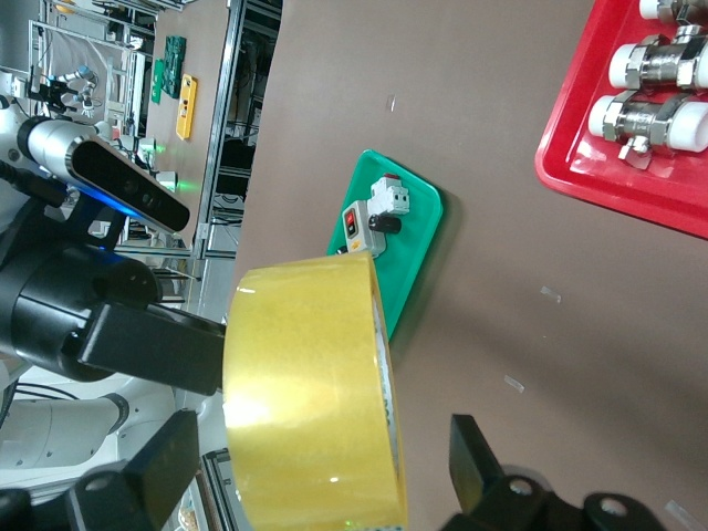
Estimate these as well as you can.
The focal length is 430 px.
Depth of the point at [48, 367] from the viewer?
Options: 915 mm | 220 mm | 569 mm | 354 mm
220 mm
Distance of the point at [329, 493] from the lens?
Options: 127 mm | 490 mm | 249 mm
127 mm
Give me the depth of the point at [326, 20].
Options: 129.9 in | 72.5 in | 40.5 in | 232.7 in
40.5 in
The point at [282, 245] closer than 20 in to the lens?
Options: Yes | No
No
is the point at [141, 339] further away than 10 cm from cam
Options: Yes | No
Yes
